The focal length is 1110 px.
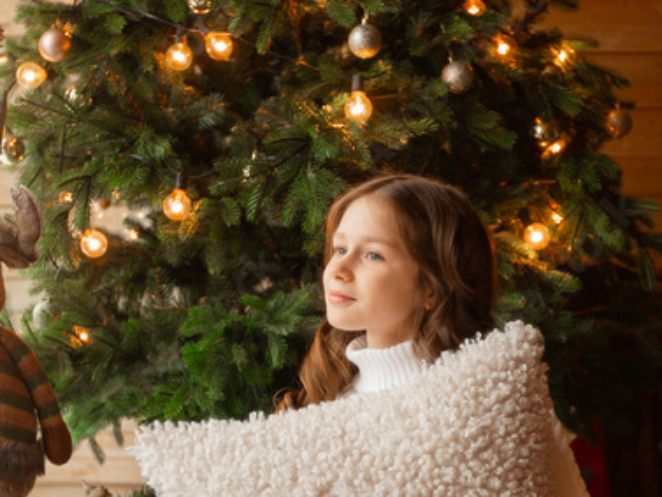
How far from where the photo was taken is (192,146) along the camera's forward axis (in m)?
1.92

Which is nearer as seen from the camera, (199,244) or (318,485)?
(318,485)

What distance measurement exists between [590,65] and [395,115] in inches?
17.0

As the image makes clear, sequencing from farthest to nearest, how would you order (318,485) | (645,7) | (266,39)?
(645,7)
(266,39)
(318,485)

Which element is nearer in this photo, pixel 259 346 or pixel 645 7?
pixel 259 346

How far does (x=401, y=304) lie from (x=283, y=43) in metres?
0.75

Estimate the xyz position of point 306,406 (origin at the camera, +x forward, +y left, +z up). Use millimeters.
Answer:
(1326, 29, -191)

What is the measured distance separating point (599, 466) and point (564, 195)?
0.71m

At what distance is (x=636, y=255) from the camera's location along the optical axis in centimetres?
211

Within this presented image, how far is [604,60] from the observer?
123 inches

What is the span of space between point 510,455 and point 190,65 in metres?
0.98

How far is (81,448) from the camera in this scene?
2759 mm

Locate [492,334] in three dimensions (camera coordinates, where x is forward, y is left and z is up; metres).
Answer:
(1.26, -0.18, -0.10)

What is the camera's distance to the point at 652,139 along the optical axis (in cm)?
325

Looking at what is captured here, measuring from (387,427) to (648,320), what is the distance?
0.98 metres

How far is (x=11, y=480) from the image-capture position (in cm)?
157

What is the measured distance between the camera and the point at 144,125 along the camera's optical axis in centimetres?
185

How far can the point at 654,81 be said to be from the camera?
10.3 feet

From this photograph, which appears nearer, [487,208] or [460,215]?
[460,215]

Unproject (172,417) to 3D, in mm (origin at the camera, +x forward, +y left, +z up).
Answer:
(1739, 250, -268)

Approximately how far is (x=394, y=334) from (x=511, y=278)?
1.60 feet

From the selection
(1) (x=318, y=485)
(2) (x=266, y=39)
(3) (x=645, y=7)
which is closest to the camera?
(1) (x=318, y=485)

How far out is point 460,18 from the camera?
6.02 ft
